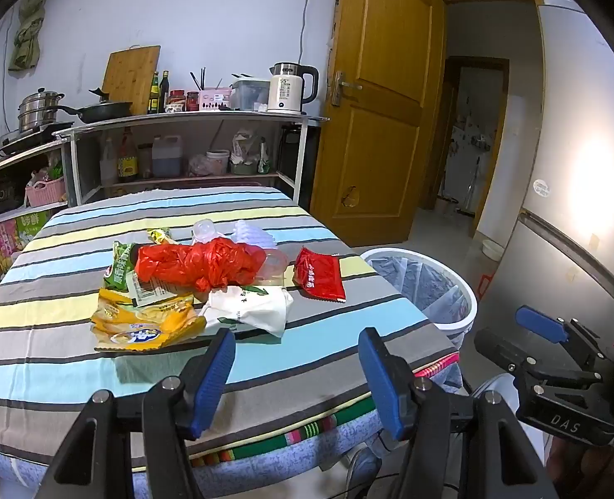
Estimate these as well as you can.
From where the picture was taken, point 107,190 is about 3.4 ft away.
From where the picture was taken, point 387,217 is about 5.1 ft away.
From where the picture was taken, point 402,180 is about 4.8 ft away.
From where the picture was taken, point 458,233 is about 7.5 ft away.
